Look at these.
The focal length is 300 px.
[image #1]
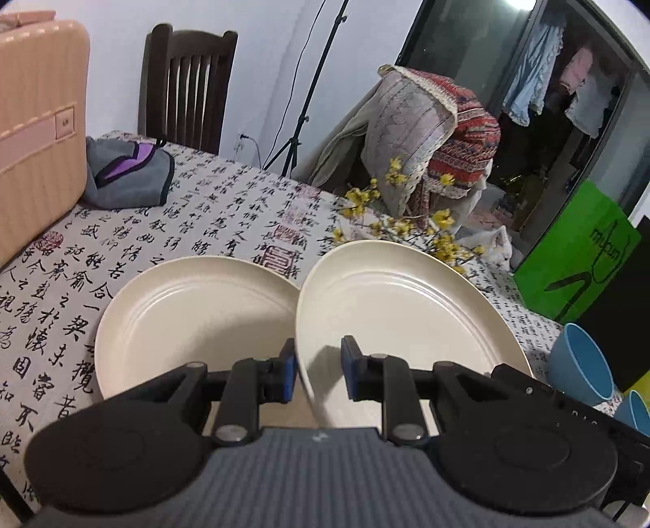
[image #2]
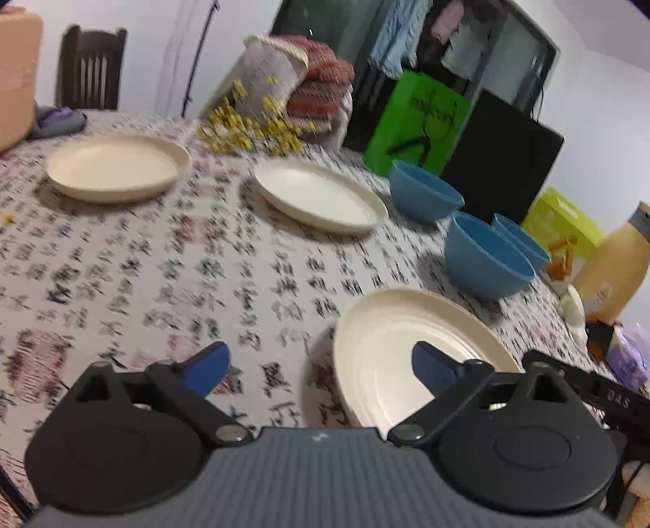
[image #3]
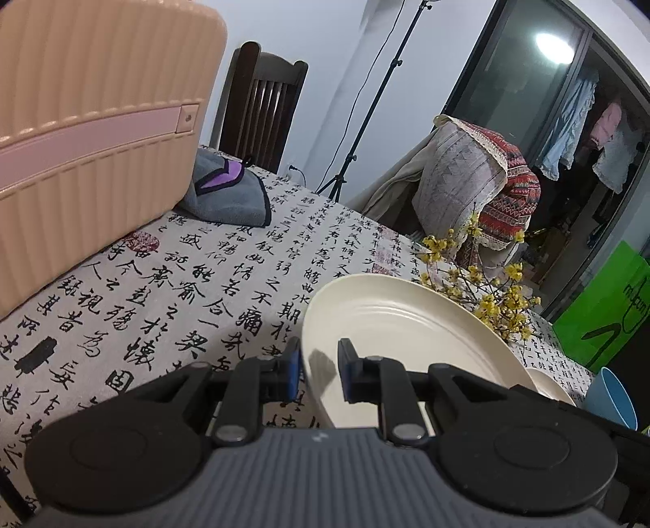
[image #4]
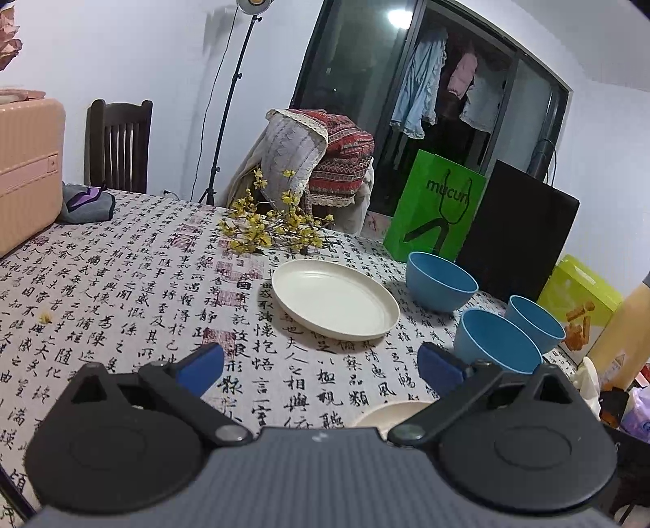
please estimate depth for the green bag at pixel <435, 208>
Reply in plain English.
Looks like 686mm.

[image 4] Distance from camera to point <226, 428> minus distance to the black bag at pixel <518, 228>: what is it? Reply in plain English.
Close to -595mm.

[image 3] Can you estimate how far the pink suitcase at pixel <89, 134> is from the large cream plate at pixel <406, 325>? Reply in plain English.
My estimate is 288mm.

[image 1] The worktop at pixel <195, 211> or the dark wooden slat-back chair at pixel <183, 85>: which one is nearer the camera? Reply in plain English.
The nearer one is the worktop.

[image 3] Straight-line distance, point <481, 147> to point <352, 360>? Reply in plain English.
Around 1011mm, point to point.

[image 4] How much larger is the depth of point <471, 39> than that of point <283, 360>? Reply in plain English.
Estimated 1642mm.

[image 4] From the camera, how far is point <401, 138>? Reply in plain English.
It's about 2766mm away.

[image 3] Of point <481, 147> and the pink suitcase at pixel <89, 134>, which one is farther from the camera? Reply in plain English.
Point <481, 147>, it's more distant.

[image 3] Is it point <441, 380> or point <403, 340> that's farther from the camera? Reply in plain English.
Point <403, 340>, by depth.

